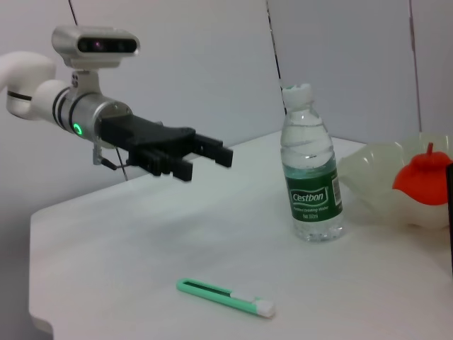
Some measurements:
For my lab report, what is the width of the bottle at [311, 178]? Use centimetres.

5.8 cm

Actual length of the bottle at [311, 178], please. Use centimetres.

17.7 cm

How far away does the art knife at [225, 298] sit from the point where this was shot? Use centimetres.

41.6 cm

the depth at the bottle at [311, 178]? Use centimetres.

46.9 cm

